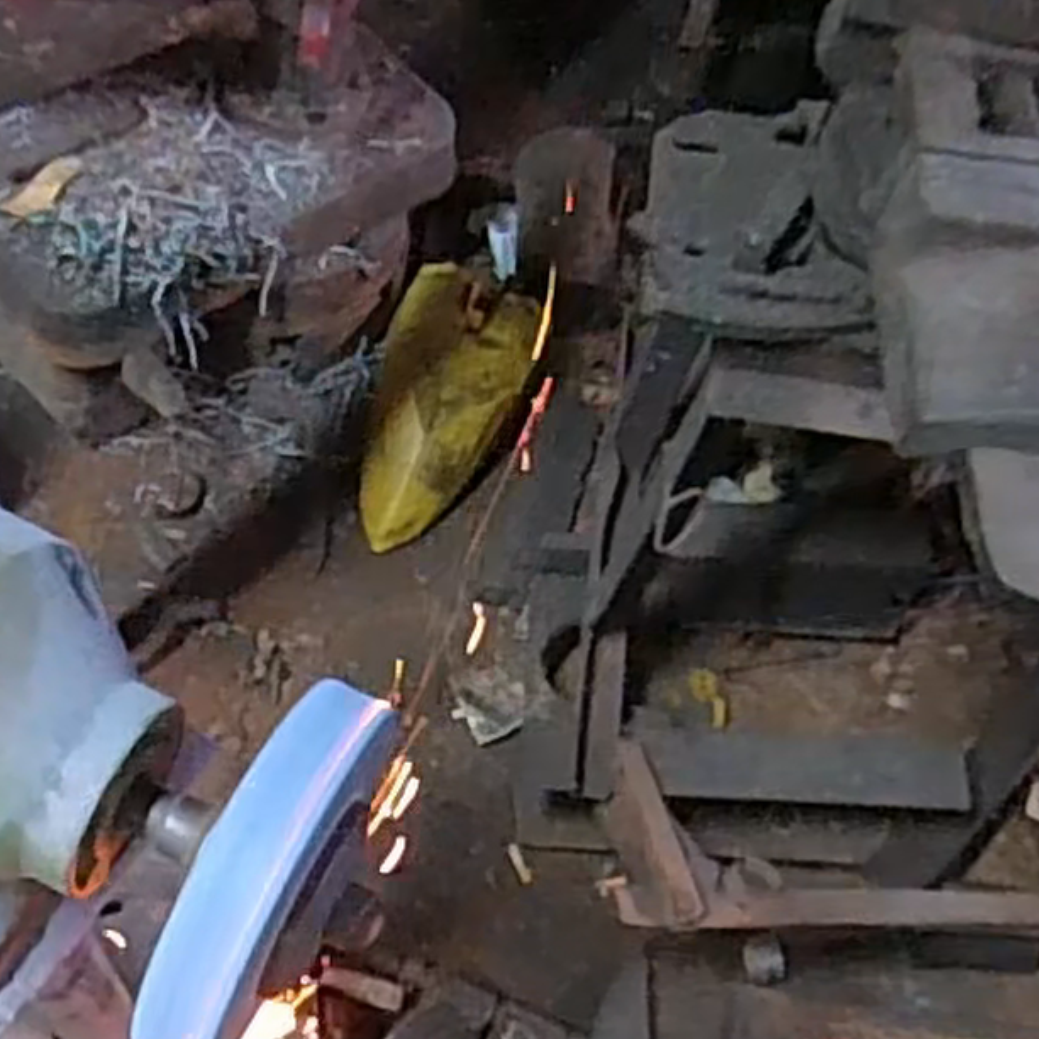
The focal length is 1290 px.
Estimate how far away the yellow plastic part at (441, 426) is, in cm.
156.9
